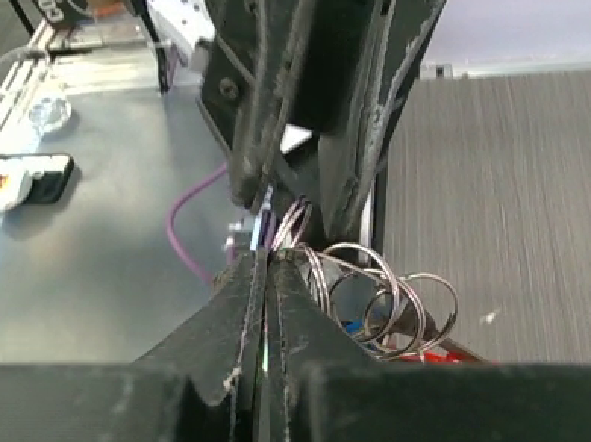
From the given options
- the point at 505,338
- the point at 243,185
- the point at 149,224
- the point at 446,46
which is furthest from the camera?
the point at 446,46

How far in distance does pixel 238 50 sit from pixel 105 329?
49.7 centimetres

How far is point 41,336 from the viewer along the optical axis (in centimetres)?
63.0

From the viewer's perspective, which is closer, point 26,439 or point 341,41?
point 26,439

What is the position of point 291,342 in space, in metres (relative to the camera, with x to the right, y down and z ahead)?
(-0.001, 0.018, 0.090)

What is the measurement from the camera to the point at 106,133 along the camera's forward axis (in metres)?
0.796

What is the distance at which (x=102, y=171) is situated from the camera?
0.755 m

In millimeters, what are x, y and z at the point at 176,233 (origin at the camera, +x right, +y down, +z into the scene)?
(-136, 14, 673)

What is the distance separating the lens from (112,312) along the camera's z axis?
62.9 centimetres

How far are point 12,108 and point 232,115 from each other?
80.2cm

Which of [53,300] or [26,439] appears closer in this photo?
[26,439]

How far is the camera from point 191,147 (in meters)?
0.747

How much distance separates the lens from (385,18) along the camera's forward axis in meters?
0.174

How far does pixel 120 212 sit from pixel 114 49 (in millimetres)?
333

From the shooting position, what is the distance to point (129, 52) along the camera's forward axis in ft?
2.925

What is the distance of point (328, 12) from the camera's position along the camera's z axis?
0.190 meters

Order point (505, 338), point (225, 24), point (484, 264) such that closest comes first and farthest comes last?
point (225, 24) < point (505, 338) < point (484, 264)

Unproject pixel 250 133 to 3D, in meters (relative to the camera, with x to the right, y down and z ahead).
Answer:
(-0.011, -0.022, 0.150)

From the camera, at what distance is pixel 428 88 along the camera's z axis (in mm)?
723

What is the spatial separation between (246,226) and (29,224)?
0.287 meters

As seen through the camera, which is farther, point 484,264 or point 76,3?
point 76,3

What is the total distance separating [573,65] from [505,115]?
0.110 m

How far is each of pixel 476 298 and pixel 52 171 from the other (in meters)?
0.532
